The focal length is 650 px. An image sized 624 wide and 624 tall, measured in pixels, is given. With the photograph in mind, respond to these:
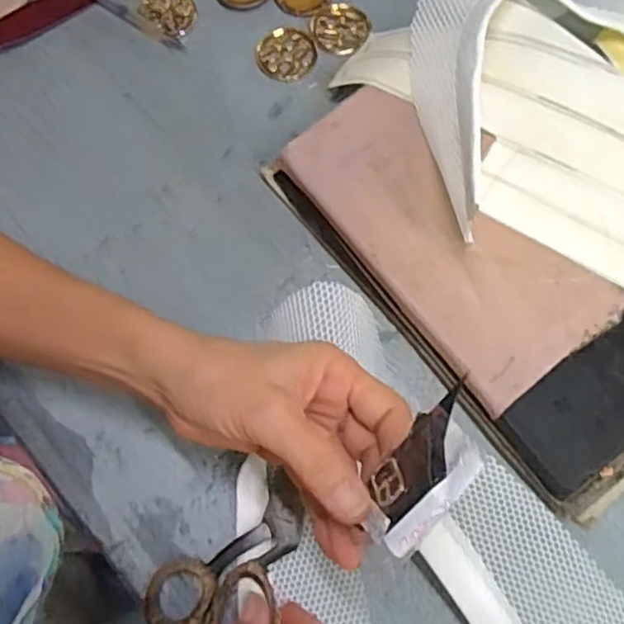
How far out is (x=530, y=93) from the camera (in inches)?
16.62

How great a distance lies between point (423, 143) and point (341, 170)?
0.057 meters

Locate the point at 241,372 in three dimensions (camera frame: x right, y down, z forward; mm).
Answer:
(-34, 29, 308)

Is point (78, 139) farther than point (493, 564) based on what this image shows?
Yes

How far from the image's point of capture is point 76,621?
1.427 feet

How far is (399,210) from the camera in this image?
1.384 ft

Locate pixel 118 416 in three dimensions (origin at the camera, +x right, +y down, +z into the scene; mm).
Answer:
(-126, 68, 423)

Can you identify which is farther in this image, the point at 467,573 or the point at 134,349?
the point at 467,573

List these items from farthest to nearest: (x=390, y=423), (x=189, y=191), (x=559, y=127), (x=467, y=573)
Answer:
(x=189, y=191) → (x=559, y=127) → (x=467, y=573) → (x=390, y=423)

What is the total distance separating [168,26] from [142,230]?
0.563 ft

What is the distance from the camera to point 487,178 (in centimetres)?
42.1

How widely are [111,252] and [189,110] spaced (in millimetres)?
125

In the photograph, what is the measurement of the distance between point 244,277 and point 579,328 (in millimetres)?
218

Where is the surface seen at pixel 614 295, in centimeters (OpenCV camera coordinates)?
(18.7, -1.0, 40.1)

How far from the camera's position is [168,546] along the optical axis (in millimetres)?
399

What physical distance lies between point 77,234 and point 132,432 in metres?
0.148

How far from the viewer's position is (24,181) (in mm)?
474

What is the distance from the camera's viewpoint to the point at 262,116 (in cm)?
48.3

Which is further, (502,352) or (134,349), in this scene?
(502,352)

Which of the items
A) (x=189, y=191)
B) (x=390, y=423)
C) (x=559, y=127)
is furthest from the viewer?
(x=189, y=191)

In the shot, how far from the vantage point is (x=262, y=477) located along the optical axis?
402 mm

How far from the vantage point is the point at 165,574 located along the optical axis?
0.387 metres

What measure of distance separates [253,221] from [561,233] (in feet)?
0.682
